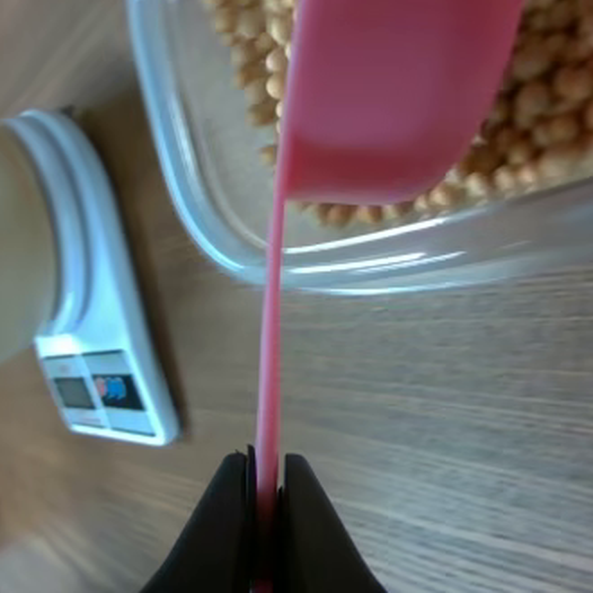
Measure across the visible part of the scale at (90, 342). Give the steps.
Physical span: about 21.2 cm
Edges: (28, 111), (122, 439)
Apparent span = sqrt((122 - 28)^2 + (439 - 111)^2) = 341 px
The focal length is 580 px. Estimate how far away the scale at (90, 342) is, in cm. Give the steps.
Depth = focal length * physical span / apparent span = 580 * 21.2 / 341 = 36.1 cm
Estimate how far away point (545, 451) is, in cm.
17.7
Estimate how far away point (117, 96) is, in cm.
32.6
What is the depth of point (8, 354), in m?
0.331
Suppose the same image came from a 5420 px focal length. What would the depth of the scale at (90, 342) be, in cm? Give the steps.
Depth = focal length * physical span / apparent span = 5420 * 21.2 / 341 = 337.0 cm
